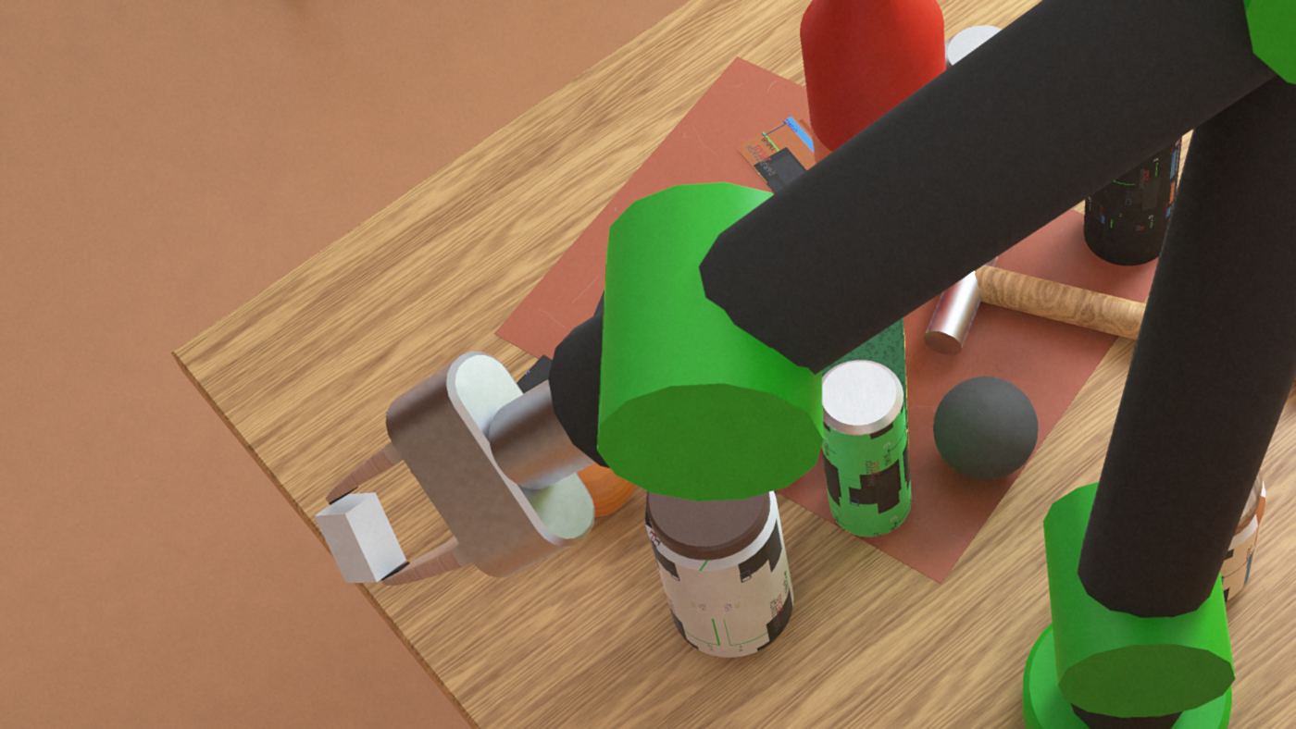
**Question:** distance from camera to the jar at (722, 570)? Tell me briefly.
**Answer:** Roughly 1.21 metres from the viewpoint.

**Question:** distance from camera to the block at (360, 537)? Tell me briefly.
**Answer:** Roughly 1.08 metres from the viewpoint.

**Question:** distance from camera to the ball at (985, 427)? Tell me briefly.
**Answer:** Roughly 1.31 metres from the viewpoint.

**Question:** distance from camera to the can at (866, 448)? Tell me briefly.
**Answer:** Roughly 1.25 metres from the viewpoint.

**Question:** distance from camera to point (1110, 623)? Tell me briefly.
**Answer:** Roughly 1.08 metres from the viewpoint.

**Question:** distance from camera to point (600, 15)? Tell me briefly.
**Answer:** Roughly 2.75 metres from the viewpoint.

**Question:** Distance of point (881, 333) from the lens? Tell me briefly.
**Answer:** 1.39 metres, roughly.

